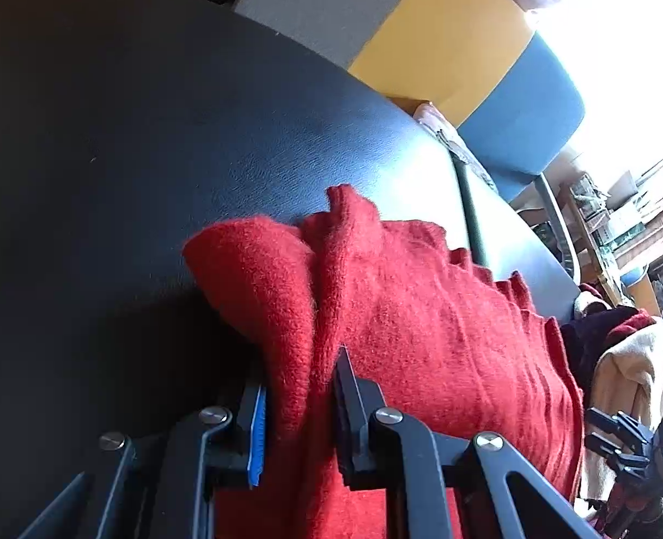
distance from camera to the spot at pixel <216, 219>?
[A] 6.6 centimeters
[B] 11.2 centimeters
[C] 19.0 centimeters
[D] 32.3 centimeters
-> [C]
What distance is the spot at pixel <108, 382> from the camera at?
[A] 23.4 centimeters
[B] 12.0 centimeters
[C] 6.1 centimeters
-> [B]
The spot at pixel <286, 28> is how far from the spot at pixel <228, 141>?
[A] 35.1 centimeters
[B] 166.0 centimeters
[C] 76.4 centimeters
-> [C]
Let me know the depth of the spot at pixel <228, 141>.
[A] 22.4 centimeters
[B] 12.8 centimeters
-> [A]
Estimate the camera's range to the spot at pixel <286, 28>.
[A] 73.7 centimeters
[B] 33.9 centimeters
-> [A]
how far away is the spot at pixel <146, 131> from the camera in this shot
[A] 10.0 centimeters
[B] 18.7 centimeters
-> [B]
